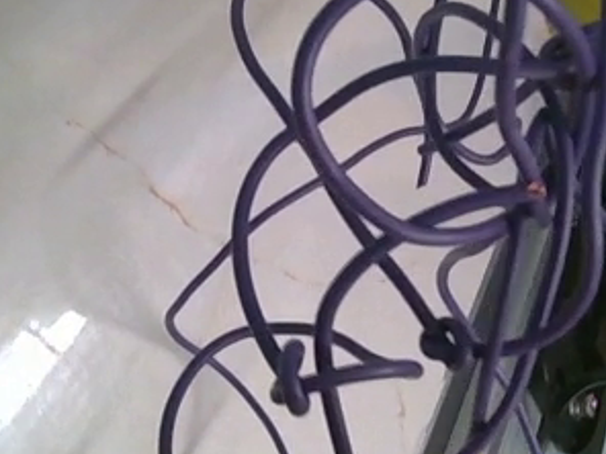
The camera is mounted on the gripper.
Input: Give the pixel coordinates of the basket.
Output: No basket in this image
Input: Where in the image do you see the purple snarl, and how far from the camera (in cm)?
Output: (x=428, y=187), 26.7 cm
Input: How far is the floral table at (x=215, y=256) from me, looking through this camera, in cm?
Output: Not in frame
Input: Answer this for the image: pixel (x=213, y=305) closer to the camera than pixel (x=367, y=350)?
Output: Yes
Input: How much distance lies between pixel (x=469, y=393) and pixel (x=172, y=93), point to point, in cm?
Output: 15.4
